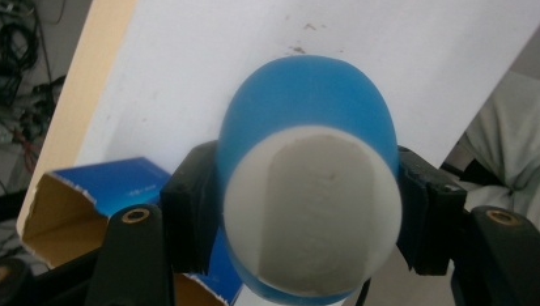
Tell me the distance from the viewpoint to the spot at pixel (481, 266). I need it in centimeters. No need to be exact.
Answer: I'd estimate 6 cm.
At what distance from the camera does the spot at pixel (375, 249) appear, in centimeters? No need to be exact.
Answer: The depth is 7 cm.
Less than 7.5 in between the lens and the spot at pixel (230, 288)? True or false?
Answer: False
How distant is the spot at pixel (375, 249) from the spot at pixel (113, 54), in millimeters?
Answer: Looks like 519 mm.
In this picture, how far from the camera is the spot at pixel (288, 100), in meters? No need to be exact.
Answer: Around 0.08 m.
